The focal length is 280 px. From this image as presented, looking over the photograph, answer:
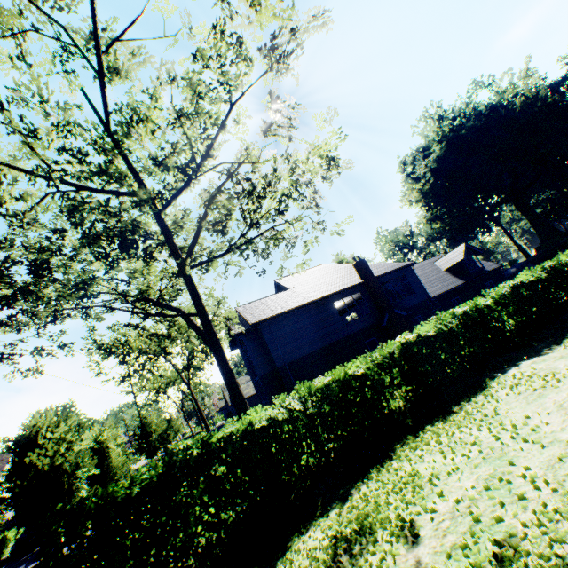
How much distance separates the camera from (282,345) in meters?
20.0

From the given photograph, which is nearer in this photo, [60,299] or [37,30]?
[37,30]

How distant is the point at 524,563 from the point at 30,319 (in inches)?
660

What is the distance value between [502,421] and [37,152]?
1264 centimetres

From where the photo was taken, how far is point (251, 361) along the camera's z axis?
20.9 metres

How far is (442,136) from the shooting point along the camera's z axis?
44.0m

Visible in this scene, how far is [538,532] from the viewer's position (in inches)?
141

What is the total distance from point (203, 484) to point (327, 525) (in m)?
3.66

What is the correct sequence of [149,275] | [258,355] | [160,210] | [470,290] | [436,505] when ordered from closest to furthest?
[436,505] → [160,210] → [149,275] → [258,355] → [470,290]

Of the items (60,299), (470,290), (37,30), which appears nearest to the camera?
(37,30)

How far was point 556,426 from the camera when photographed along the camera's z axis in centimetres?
546

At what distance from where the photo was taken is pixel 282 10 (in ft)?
23.7

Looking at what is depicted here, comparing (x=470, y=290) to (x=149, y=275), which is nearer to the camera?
(x=149, y=275)

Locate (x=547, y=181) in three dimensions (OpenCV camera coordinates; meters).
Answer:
(43.66, -17.01, 47.12)

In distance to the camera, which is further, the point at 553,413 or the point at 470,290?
the point at 470,290

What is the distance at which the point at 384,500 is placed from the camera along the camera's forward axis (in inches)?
227

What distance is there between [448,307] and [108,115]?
2686 cm

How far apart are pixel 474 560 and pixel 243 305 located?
2036 centimetres

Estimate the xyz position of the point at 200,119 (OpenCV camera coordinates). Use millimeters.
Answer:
(-1804, -3542, 6109)

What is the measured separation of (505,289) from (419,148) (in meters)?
49.5

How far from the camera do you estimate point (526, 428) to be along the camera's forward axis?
5.86 m

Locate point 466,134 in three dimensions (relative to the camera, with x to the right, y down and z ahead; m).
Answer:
(29.26, -23.99, 45.56)

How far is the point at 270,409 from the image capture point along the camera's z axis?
1011 centimetres
